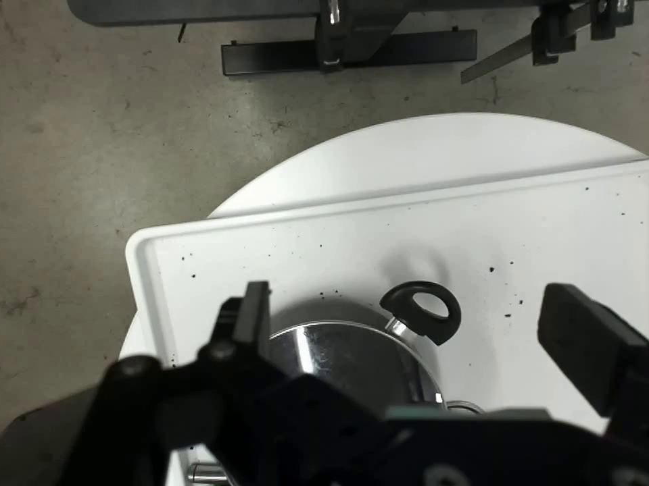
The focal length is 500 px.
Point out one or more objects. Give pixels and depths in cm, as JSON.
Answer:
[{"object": "lid", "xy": [350, 362], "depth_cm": 60.5}]

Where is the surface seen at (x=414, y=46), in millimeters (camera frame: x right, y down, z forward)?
(225, -494, 1253)

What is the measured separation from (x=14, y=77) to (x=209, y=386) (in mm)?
1569

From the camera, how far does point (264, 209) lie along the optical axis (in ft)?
2.011

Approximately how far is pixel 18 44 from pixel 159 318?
1126mm

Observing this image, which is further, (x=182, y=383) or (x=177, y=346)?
(x=177, y=346)

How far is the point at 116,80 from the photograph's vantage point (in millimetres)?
1353

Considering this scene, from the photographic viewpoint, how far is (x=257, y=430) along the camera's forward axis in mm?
96

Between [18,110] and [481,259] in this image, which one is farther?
[18,110]

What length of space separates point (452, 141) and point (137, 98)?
1057mm

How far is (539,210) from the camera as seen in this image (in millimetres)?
604

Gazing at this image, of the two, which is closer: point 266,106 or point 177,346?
point 177,346

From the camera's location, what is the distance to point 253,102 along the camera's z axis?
4.490 ft

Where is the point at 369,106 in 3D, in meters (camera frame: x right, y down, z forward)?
(0.123, -0.375, 1.370)

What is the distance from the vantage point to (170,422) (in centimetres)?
10.7

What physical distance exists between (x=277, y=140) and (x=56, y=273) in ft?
2.554

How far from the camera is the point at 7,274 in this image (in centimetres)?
146.8

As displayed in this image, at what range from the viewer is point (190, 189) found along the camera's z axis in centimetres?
141.7
